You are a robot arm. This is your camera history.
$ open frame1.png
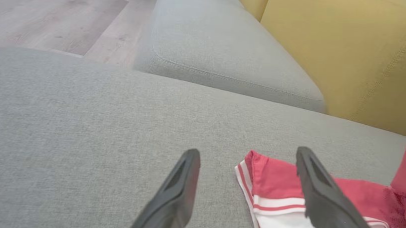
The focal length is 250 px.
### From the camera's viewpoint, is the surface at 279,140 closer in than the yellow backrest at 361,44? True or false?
true

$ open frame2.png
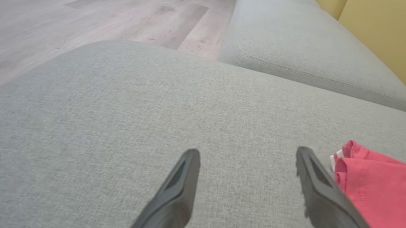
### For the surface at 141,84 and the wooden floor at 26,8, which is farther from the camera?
wooden floor at 26,8

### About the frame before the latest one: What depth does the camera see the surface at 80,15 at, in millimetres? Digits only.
1652

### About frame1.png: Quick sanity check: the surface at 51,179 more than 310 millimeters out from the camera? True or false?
false

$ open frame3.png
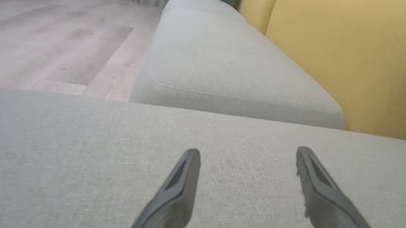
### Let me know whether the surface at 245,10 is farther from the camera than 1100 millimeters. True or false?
true

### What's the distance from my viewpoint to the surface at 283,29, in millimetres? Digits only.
1255

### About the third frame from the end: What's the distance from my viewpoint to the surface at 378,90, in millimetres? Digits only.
623

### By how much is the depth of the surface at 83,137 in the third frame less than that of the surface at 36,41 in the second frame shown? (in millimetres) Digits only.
906

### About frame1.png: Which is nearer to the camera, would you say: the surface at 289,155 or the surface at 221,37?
surface at 289,155

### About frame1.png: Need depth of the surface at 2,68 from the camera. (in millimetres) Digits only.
352

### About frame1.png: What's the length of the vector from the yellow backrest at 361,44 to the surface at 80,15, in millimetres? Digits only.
1595

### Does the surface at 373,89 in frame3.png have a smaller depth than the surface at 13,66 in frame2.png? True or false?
true

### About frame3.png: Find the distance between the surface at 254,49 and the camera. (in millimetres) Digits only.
876

